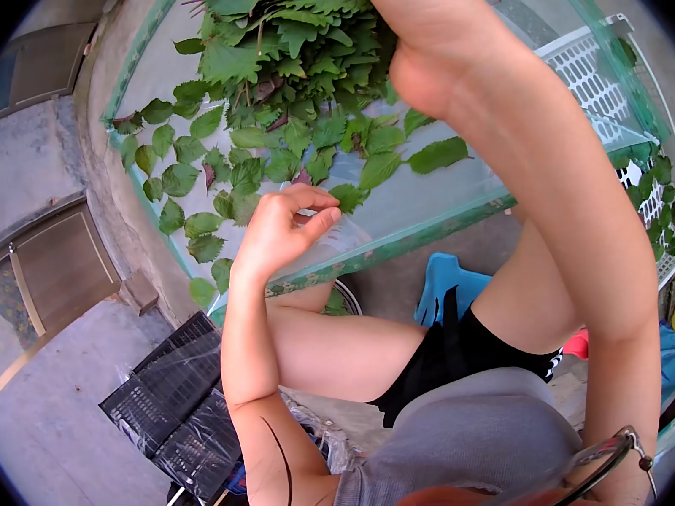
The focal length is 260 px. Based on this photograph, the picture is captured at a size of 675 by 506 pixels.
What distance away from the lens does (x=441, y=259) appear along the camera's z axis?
0.715 metres

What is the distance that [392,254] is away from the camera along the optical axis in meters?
0.259

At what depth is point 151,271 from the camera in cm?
152.6

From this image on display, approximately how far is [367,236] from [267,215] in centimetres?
10.7

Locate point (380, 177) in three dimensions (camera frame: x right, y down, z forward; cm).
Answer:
(5.2, -9.4, 30.8)

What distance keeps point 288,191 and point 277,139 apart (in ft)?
0.760

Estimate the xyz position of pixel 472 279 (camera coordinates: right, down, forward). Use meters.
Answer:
(0.352, 0.067, 0.608)

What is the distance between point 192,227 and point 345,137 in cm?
33.7

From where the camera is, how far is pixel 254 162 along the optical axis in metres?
0.458

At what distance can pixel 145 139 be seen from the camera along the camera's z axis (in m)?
0.399

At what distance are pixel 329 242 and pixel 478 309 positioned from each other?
0.291m

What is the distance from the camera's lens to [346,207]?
315 mm

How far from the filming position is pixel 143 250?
1.450 metres

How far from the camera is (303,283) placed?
13.11 inches

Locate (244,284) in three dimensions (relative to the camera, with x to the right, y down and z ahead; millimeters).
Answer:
(-101, 34, 268)

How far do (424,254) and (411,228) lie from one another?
561 millimetres

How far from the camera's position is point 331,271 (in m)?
0.304

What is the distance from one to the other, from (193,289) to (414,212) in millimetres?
450
